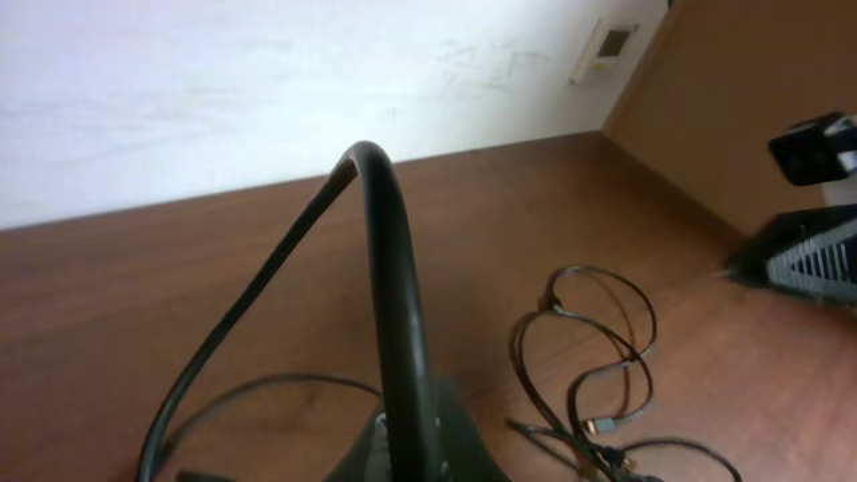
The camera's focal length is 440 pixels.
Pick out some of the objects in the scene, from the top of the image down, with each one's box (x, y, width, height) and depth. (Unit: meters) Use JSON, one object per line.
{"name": "white wall outlet", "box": [570, 19, 69, 65], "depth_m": 0.883}
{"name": "black cable", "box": [508, 265, 234, 217], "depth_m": 0.453}
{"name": "black cable", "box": [154, 374, 228, 100], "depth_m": 0.359}

